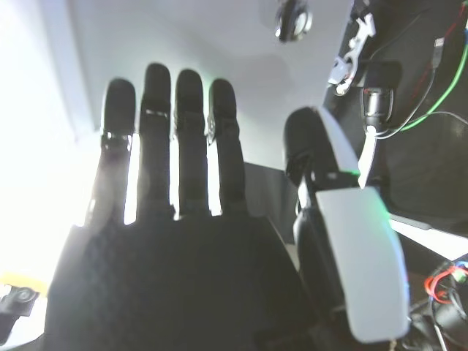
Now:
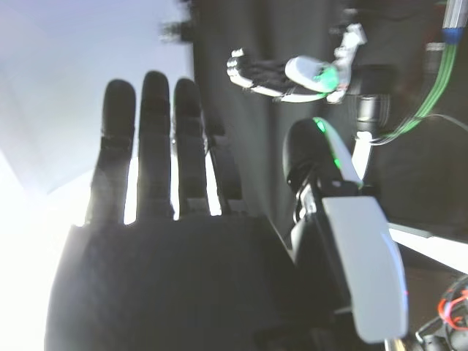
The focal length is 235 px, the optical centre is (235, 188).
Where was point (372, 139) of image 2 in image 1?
[377, 133]
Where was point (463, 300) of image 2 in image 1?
[449, 275]
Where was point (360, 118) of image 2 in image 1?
[367, 112]
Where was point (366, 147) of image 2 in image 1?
[372, 140]
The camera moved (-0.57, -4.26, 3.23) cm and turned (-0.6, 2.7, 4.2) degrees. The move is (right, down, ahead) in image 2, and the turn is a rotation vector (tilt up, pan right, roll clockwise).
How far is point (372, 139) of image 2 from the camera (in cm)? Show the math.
Same point in image 1: (377, 133)
Lens distortion: small
Corrected for the turn = (377, 133) rotated by (0.6, -2.7, -4.2) degrees = (358, 122)
Shift in y = 122 - 139 = -17 px
Pixels from centre = 122 - 188 = -66 px
Depth = (focal length * move down - pixels from centre * move ahead) / shift = (235 * (-4.26) - (-66) * 3.23) / (-17) = (-1001.1 - (-213.18)) / (-17) = -787.92 / (-17) = 46.3 cm
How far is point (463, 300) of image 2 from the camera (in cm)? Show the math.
Same point in image 1: (449, 275)
Lens distortion: too large to triangulate
Depth by eye: about 24.4 cm
